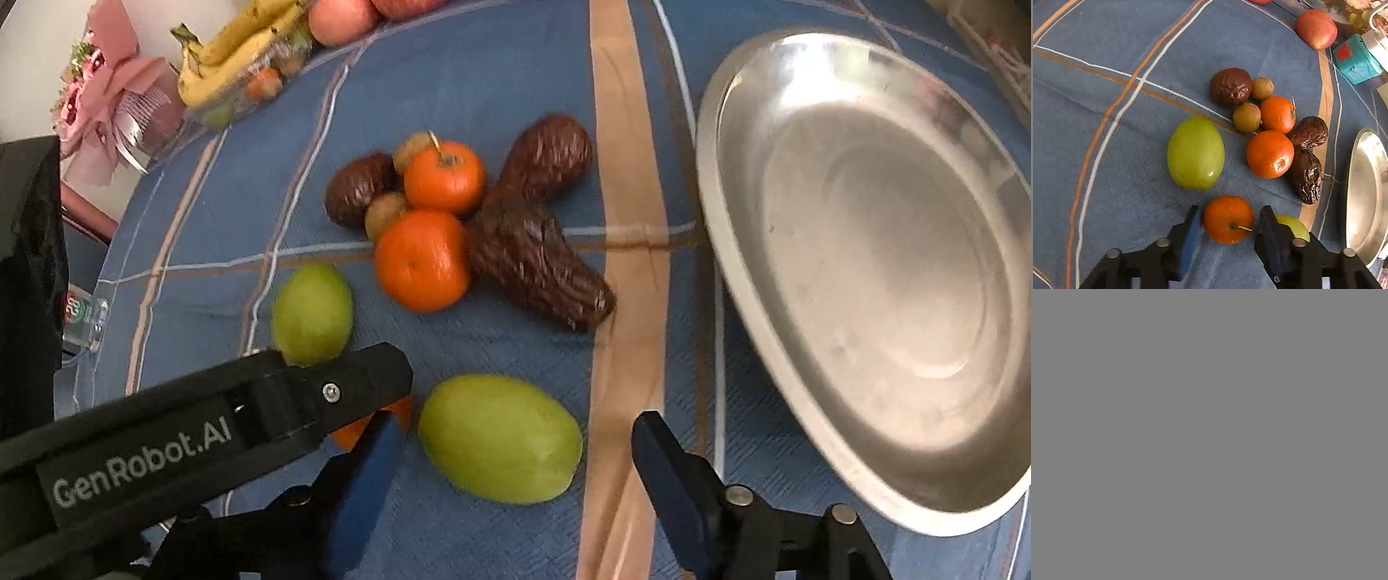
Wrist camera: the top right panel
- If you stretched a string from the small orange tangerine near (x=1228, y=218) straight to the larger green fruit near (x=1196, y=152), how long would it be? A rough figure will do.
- around 5 centimeters
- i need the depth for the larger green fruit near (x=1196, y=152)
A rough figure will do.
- around 10 centimeters
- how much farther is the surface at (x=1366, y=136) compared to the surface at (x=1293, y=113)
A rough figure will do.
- around 5 centimeters
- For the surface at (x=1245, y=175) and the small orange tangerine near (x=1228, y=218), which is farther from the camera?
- the surface at (x=1245, y=175)
